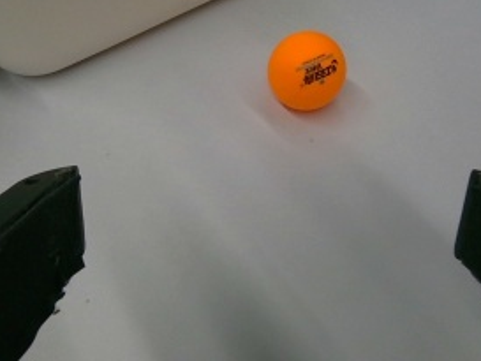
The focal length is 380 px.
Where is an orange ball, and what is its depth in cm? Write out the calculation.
Location: (307, 67)
Endpoints: (272, 88), (342, 53)
Apparent size = sqrt((342 - 272)**2 + (88 - 53)**2) = 78 px
Real size ~ 3.8 cm
Distance = focal length * real size / apparent size = 380 * 3.8 / 78 = 18.5 cm
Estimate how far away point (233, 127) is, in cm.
20.6
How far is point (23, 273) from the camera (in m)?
0.06
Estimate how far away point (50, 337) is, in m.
0.15
